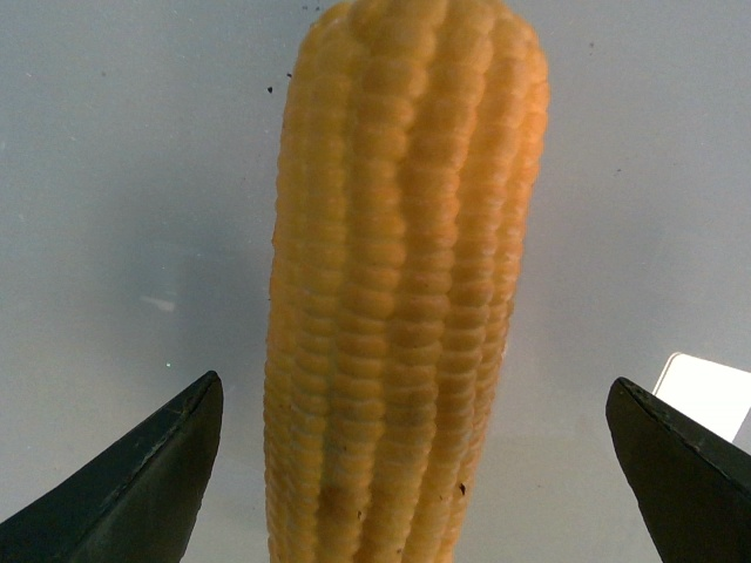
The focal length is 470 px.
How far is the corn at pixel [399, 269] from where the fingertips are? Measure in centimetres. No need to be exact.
4 centimetres.
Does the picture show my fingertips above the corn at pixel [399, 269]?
No.
